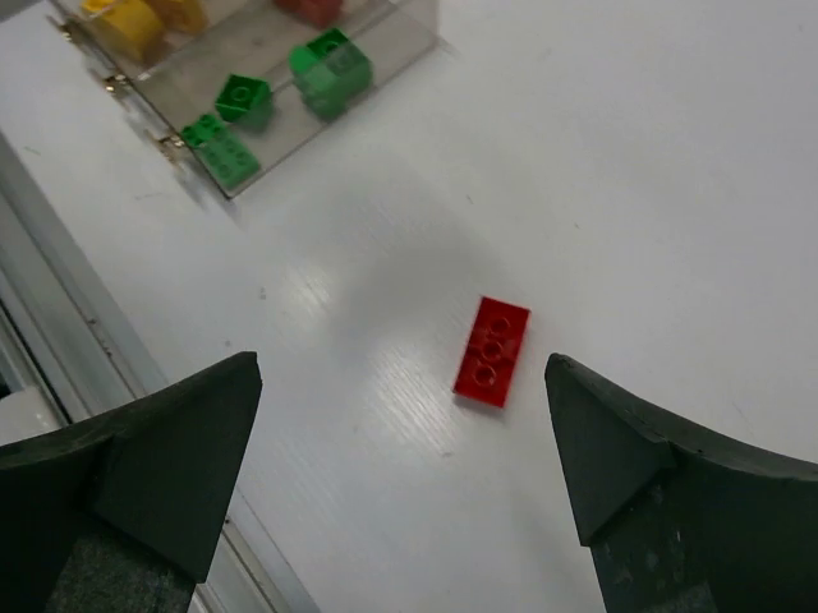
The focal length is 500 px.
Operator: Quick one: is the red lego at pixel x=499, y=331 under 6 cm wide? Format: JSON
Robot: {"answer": true}
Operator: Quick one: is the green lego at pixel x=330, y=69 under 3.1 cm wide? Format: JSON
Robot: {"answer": false}
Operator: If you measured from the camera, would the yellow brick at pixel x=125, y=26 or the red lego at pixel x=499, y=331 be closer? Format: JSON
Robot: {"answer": "red lego"}
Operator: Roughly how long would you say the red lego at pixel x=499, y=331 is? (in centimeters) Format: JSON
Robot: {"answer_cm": 6}
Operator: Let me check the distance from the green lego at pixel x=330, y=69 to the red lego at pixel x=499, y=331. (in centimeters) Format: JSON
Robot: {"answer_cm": 22}
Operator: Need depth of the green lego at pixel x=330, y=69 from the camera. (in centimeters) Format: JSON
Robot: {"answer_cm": 35}
